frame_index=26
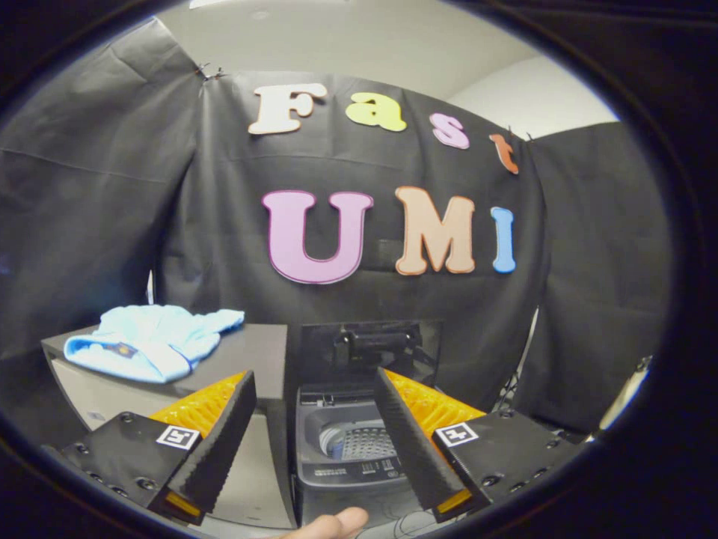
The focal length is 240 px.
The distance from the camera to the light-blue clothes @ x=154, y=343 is 19.9 centimetres.
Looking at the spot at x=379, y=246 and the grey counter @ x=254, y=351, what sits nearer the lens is the grey counter @ x=254, y=351.
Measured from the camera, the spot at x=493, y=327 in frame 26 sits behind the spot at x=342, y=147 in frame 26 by 16.5 centimetres.
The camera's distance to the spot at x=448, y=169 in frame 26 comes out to 79.0 centimetres.
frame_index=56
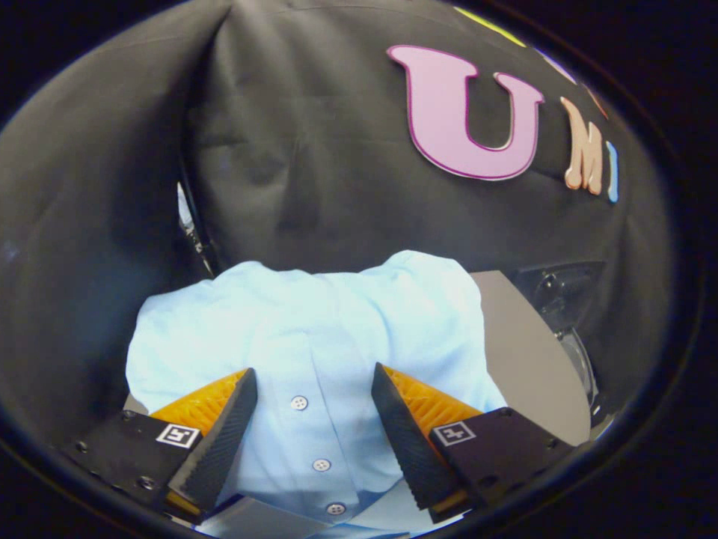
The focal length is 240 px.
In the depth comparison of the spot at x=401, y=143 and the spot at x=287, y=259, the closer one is the spot at x=401, y=143.
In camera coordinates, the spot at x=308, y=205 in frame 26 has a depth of 66.4 centimetres.
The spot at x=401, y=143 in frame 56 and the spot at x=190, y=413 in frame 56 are 41.7 centimetres apart.
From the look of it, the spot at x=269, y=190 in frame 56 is 33.3 centimetres from the camera.
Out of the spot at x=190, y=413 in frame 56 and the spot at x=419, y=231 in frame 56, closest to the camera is the spot at x=190, y=413 in frame 56.
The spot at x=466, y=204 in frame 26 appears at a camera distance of 79.1 centimetres.
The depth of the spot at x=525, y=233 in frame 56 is 46.1 centimetres.
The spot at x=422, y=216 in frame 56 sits 41.6 centimetres from the camera.
